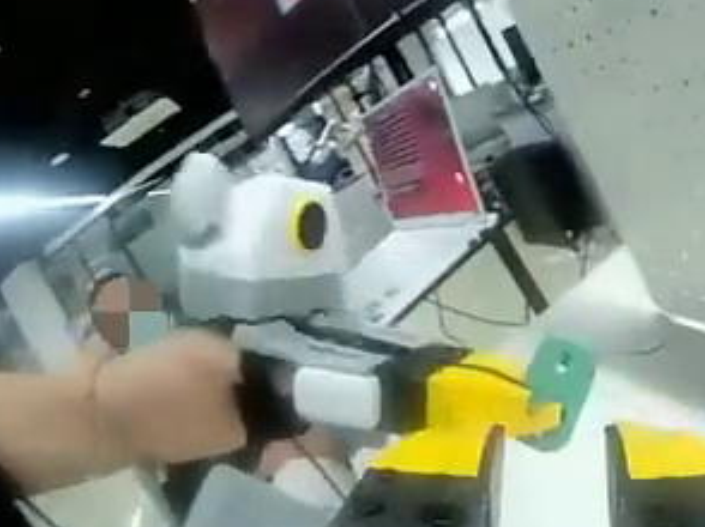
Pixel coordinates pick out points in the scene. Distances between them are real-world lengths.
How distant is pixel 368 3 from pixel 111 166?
5.916 meters

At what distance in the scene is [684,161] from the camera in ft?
1.002

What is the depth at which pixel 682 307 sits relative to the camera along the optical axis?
0.423 metres

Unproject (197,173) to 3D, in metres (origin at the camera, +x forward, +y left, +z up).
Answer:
(0.229, 0.075, 0.038)

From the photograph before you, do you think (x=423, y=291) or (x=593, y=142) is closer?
(x=593, y=142)

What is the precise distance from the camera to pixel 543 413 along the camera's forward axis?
17.9 cm

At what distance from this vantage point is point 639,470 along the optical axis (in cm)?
7.5

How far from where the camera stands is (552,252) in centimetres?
266.7

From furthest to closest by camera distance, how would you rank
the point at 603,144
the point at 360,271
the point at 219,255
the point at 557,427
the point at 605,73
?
the point at 360,271, the point at 603,144, the point at 605,73, the point at 219,255, the point at 557,427

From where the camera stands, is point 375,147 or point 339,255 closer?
point 339,255

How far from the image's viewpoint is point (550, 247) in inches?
106.64

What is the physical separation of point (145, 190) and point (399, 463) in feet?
20.344

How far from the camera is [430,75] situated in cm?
72.4

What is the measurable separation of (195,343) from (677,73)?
1.079 feet

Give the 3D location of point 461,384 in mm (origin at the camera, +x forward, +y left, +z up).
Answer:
(186, -39, -46)

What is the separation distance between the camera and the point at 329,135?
5.102 metres

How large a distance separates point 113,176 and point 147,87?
129.2 centimetres
